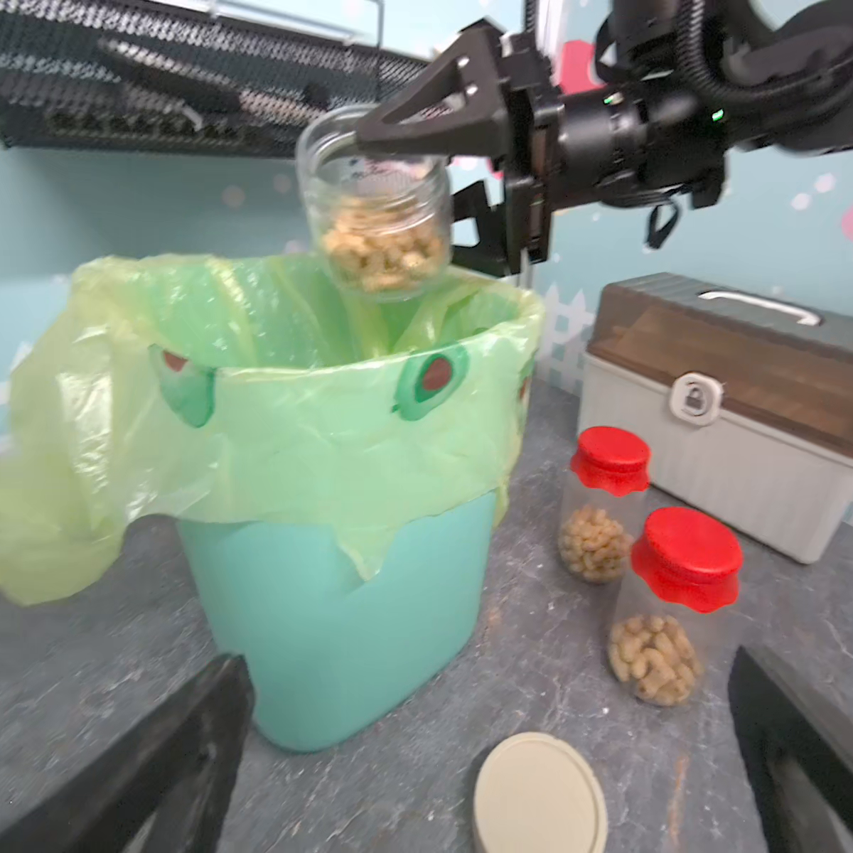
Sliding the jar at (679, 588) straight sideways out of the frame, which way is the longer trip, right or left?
left
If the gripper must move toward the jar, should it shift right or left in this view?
right
